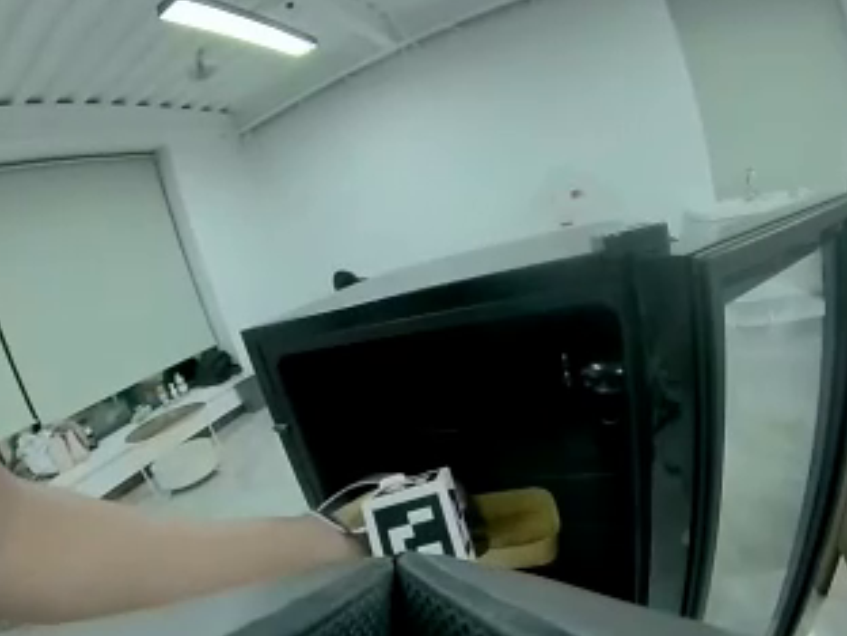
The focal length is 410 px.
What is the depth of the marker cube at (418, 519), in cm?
29.5
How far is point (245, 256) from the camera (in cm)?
410.9
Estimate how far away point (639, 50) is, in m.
2.573
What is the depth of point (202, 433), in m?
3.199
